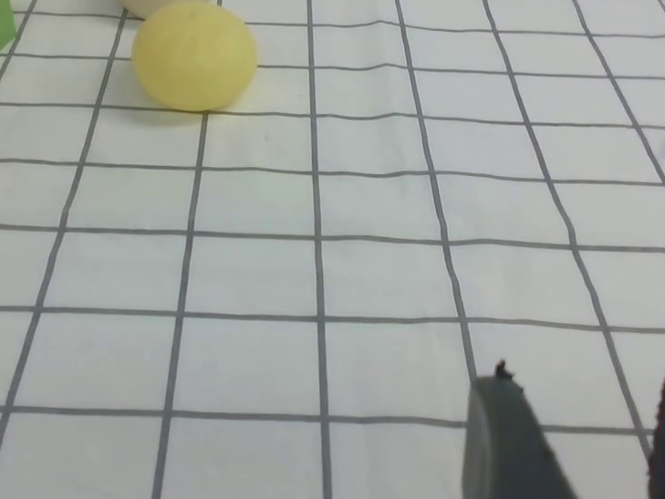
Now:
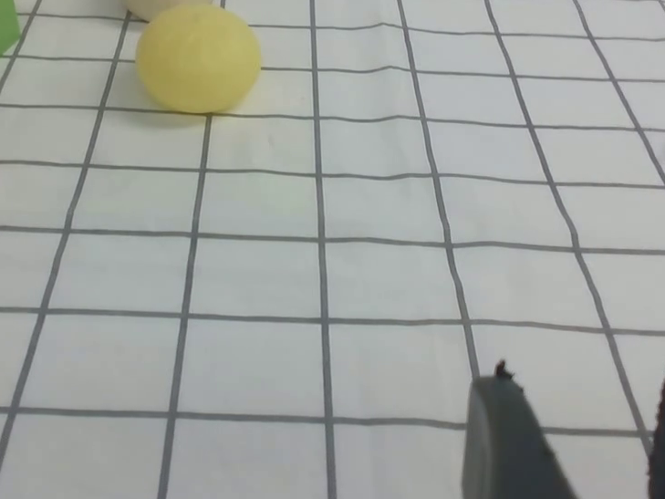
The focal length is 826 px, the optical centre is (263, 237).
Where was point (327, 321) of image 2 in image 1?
[323, 319]
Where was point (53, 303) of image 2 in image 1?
[48, 301]
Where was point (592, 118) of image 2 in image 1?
[590, 115]
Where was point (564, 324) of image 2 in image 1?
[561, 322]
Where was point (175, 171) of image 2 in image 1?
[171, 170]
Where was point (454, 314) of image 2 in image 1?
[451, 312]
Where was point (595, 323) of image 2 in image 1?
[592, 321]
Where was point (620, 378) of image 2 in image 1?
[617, 375]
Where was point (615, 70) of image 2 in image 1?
[613, 67]
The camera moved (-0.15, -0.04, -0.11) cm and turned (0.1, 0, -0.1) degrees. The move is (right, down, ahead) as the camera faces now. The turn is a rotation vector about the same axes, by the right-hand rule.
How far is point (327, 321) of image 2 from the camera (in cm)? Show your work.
In image 1: (323, 319)
Lens distortion: small
Corrected for the turn = (323, 319) rotated by (-0.1, 0, 0.1) degrees = (323, 321)
Shift in x = 323 - 327 = -4 px, too small to triangulate
Estimated depth ≈ 28.0 cm
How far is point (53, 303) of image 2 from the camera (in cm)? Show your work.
In image 1: (48, 301)
Lens distortion: small
Corrected for the turn = (48, 301) rotated by (-0.1, 0, 0.1) degrees = (48, 302)
Shift in x = 48 - 53 = -5 px, too small to triangulate
Estimated depth ≈ 28.4 cm
